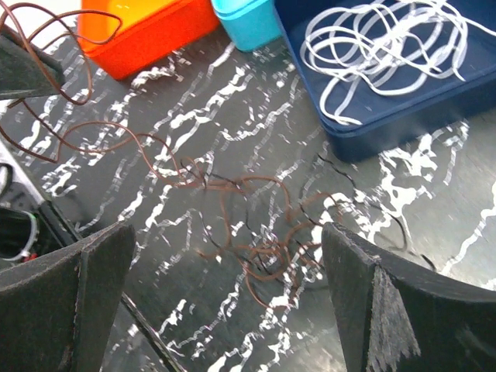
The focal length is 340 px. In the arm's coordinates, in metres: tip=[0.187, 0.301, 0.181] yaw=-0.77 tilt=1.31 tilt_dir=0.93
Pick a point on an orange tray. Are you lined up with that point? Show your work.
Orange tray: pixel (166, 23)
Going straight down, the gripper lands at: (312, 279)
Gap right in the picture ≈ -0.139 m
Gap up in the picture ≈ 0.310 m
Picture right, in the arm's axes = (cos(yaw), sin(yaw)) = (cos(-0.77), sin(-0.77)) = (0.718, -0.696)
Picture up, in the arm's axes = (-sin(yaw), cos(yaw)) = (0.696, 0.718)
Move = gap right × picture right + gap up × picture up = -0.139 × (0.718, -0.696) + 0.310 × (0.696, 0.718) = (0.116, 0.319) m
New position = tip + move = (0.187, 0.301) + (0.116, 0.319) = (0.303, 0.620) m
Length of the move = √(0.116² + 0.319²) = 0.339 m
Lined up (within 0.02 m)? 0.339 ≥ 0.02, so no
